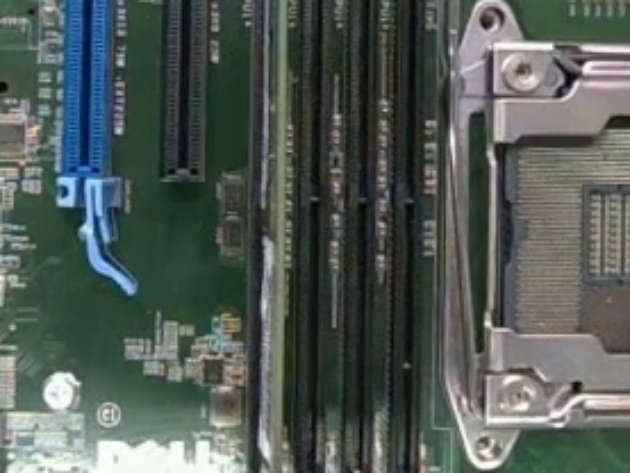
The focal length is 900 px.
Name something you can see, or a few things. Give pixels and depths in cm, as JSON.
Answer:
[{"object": "ram", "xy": [280, 139], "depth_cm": 19.1}, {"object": "open silver processor socket", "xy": [622, 223], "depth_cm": 20.4}]

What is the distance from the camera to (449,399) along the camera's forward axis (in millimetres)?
203

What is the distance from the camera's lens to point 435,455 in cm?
20.4

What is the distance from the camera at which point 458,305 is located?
0.661ft

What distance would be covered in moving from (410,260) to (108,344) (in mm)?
69

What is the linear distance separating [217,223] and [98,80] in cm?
4.0

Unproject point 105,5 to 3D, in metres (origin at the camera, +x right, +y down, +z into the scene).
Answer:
(-0.045, -0.050, 0.188)

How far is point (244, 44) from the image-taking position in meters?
0.20

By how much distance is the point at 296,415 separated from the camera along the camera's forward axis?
0.20m

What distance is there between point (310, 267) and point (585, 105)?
0.227 feet

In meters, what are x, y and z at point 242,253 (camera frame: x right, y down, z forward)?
(-0.016, 0.004, 0.198)

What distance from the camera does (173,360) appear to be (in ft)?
0.65

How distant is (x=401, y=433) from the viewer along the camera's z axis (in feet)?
0.66

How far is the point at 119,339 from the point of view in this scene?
0.20m
